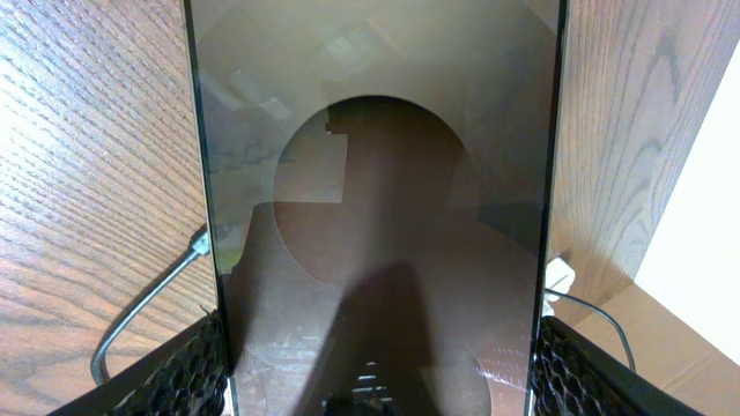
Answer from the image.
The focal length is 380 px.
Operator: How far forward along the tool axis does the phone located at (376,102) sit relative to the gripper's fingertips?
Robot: 1.1 cm
